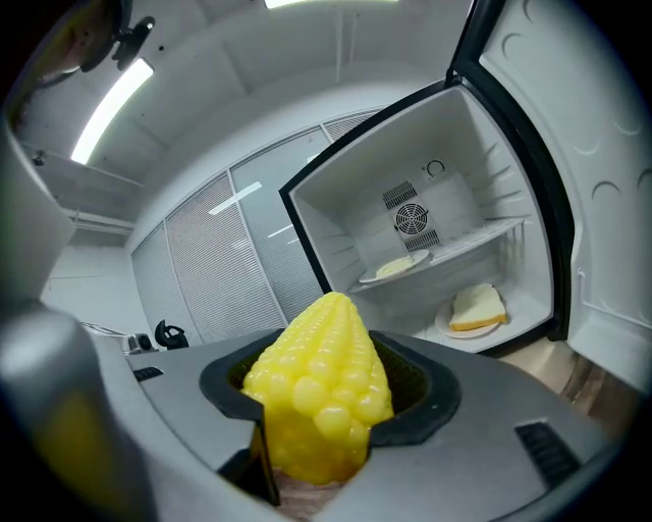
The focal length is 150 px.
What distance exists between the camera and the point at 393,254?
16.25 inches

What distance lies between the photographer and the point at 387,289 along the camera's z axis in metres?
0.43

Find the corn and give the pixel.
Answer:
(320,393)

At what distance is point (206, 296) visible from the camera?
1340mm

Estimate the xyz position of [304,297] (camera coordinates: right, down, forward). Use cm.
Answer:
(-20.0, 34.4, 129.7)

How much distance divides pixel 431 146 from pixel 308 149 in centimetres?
143.2

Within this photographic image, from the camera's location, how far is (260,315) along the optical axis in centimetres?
130.9

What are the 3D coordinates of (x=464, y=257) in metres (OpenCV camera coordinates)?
(0.356, 0.000, 0.323)

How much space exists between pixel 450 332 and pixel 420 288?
16.7 centimetres

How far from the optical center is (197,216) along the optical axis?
1.38m

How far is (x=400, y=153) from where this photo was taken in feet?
0.93

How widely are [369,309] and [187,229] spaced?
2017mm

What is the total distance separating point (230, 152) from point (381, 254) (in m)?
1.98

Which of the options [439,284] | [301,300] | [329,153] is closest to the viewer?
[329,153]

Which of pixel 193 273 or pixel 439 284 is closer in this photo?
pixel 439 284

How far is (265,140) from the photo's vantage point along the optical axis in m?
1.37

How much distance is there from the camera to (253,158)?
1375mm

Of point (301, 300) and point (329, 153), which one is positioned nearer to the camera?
point (329, 153)
